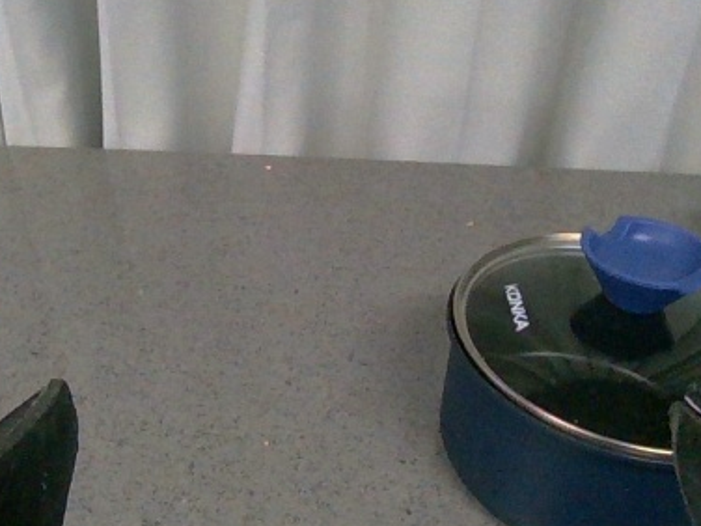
The distance between the lens and the spot at pixel column 368, row 256 is 59cm.
The distance between the lens and the spot at pixel column 358, row 28 is 68cm.
The distance between the lens and the spot at pixel column 306, row 2 is 65cm.
The distance between the lens and the spot at pixel column 521, row 19 is 66cm.
